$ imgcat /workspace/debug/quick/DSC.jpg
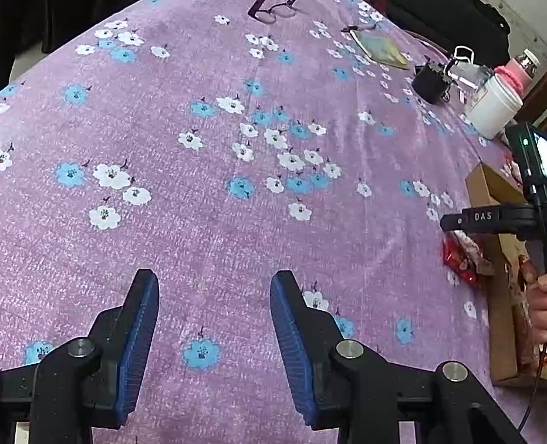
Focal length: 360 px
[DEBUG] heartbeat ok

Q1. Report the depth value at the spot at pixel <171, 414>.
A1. 7 in

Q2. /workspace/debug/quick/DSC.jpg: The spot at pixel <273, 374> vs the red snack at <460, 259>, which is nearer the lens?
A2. The spot at pixel <273, 374>

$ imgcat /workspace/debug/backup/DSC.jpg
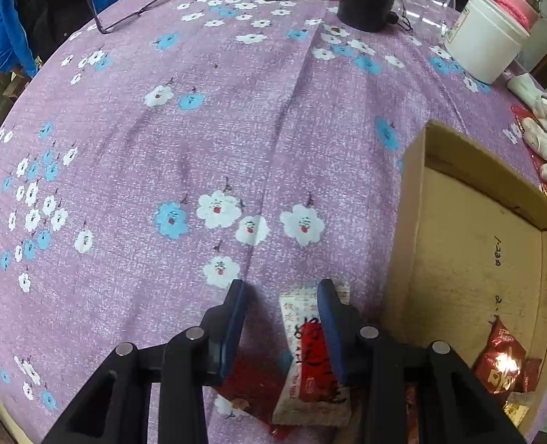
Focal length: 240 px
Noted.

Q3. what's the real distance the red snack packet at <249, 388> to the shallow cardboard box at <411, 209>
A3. 5 in

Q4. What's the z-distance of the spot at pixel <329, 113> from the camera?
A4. 6 in

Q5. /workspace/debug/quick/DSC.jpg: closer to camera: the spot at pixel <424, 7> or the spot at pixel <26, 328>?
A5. The spot at pixel <26, 328>

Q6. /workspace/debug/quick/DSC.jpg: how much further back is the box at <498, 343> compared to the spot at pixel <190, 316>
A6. 4 in

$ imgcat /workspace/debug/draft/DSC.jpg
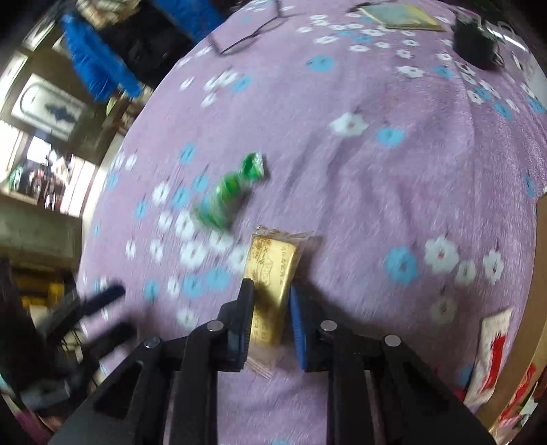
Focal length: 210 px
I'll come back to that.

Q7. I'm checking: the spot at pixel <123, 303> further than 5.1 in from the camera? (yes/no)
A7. Yes

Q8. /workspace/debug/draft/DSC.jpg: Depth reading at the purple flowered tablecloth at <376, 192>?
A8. 5 in

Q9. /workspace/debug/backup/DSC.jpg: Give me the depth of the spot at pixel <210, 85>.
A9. 6 in

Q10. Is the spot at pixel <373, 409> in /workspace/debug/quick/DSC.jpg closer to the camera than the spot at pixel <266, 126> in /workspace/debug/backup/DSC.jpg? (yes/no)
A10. Yes

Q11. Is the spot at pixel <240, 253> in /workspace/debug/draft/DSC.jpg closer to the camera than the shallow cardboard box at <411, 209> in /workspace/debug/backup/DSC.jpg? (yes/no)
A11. No

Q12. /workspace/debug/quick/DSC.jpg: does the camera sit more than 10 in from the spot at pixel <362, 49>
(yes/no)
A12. Yes

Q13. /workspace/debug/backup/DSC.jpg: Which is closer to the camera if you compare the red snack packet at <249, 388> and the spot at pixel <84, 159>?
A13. The red snack packet at <249, 388>

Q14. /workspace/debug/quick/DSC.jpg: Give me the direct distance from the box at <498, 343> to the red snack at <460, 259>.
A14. 4 in

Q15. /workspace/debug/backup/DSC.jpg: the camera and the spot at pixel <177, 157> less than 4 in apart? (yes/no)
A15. No

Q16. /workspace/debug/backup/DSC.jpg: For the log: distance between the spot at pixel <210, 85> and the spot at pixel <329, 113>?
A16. 4 in

